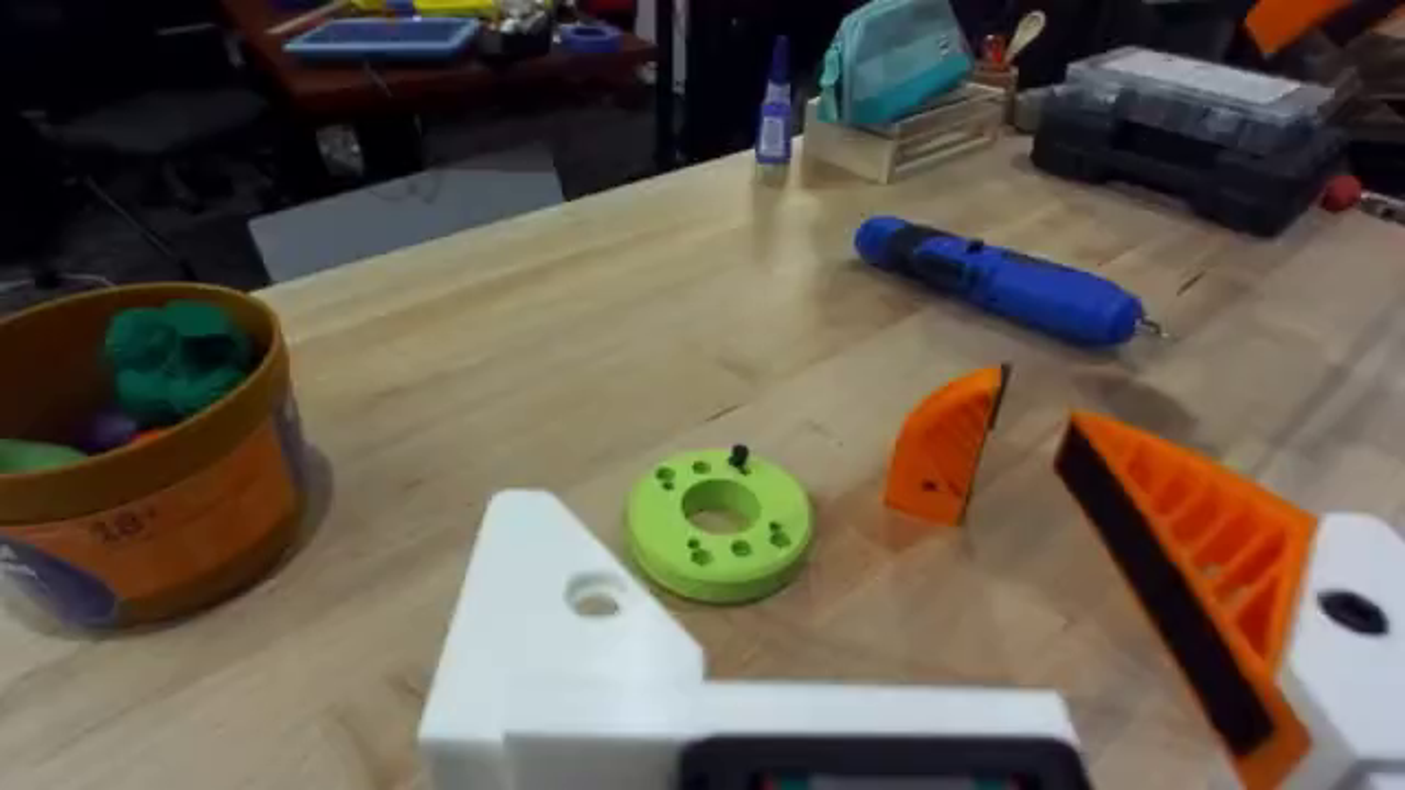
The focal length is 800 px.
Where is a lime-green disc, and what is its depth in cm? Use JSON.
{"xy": [714, 567], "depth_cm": 35.4}
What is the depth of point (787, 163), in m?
0.809
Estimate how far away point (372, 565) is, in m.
0.374
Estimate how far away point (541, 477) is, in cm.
42.6
